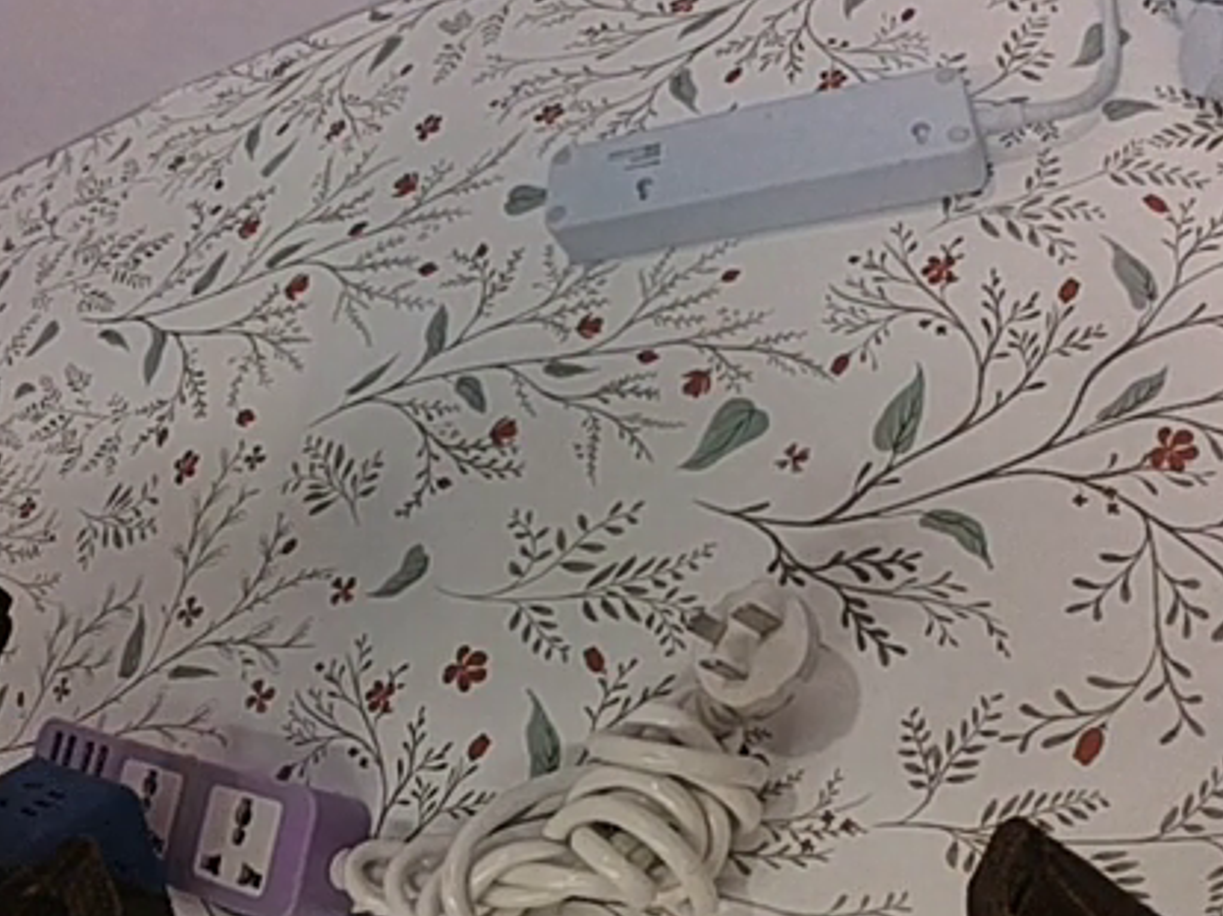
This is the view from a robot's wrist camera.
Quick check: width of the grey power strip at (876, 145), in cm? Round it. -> That'd be about 5 centimetres.
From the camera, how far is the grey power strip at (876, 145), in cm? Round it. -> Estimated at 34 centimetres.
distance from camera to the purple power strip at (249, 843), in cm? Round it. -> Its depth is about 30 centimetres.
